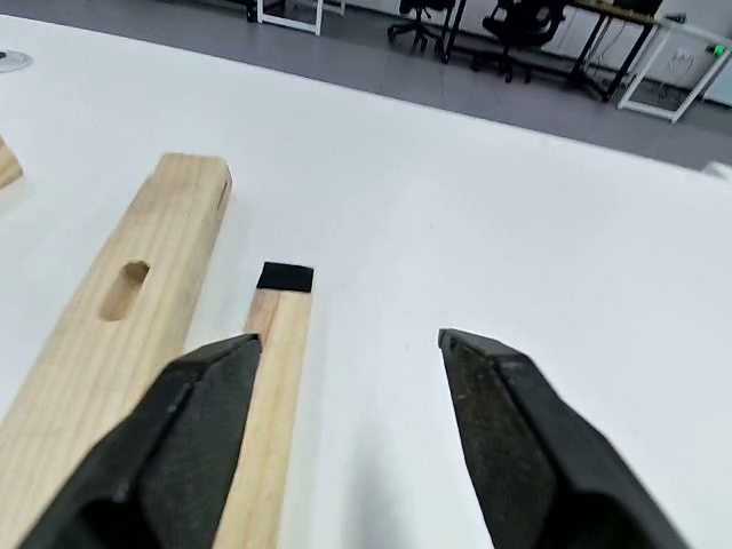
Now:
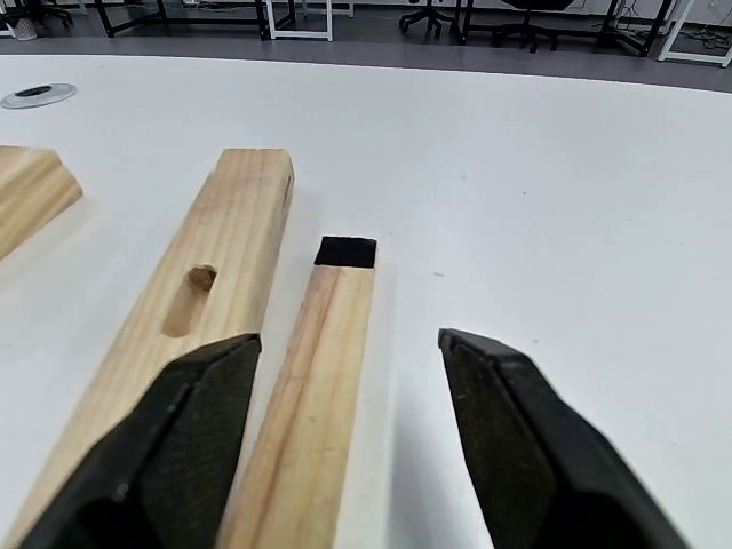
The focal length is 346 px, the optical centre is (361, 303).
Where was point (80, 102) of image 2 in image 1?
[33, 75]
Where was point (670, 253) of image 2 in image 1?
[539, 294]
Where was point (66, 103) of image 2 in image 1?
[19, 74]
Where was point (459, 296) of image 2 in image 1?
[357, 313]
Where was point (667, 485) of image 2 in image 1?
hidden
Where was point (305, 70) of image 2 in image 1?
[268, 77]
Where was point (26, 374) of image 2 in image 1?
out of view
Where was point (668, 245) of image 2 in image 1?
[540, 287]
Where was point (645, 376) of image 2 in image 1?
hidden
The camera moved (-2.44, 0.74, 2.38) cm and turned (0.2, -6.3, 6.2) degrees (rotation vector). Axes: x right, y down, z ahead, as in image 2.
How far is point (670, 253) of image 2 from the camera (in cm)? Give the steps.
Same point in image 1: (539, 294)
Lens distortion: small
Corrected for the turn = (539, 294) rotated by (-0.2, 6.3, -6.2) degrees = (588, 272)
Parallax in x = 588 - 670 = -82 px
Pixels from centre = 588 - 361 = 227 px
Depth = (focal length × move right - pixels from centre × move ahead) / parallax = (346 × (-2.44) - 227 × 2.38) / (-82) = (-844.24 - 540.26) / (-82) = -1384.5 / (-82) = 16.9 cm
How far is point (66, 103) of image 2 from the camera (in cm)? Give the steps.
Same point in image 1: (19, 74)
Lens distortion: too large to triangulate
Depth ≈ 28.1 cm
